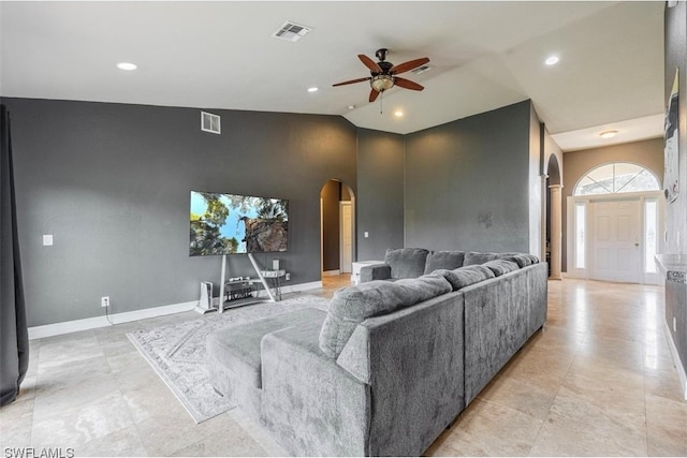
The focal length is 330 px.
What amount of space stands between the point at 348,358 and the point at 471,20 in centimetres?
339

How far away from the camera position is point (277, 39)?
3158mm

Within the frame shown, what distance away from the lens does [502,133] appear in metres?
5.77

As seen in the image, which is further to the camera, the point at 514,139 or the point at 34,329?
the point at 514,139

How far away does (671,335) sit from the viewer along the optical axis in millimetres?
3170

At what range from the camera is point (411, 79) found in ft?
15.6

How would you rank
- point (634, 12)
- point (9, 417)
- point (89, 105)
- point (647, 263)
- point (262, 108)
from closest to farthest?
1. point (9, 417)
2. point (634, 12)
3. point (89, 105)
4. point (262, 108)
5. point (647, 263)

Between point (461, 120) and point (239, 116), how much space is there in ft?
13.6

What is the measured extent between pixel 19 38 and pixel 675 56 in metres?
5.19

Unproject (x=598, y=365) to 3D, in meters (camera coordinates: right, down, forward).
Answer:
(2.17, 1.16, 2.79)

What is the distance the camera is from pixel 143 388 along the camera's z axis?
7.94ft

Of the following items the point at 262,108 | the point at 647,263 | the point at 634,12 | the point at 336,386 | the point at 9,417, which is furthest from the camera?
the point at 647,263

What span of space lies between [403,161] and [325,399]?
6.63 metres

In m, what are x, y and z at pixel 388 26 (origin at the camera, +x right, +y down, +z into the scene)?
(0.43, -1.96, 3.16)

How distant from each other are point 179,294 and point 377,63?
4.01 metres

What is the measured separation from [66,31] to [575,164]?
9211mm

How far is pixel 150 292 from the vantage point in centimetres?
438

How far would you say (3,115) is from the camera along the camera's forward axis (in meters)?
2.21

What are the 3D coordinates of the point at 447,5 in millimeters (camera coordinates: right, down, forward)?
(918, -1979, 2904)

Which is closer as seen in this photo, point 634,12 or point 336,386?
point 336,386

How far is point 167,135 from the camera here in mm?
4500

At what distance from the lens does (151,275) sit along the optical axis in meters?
4.39

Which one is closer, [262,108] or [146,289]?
[146,289]
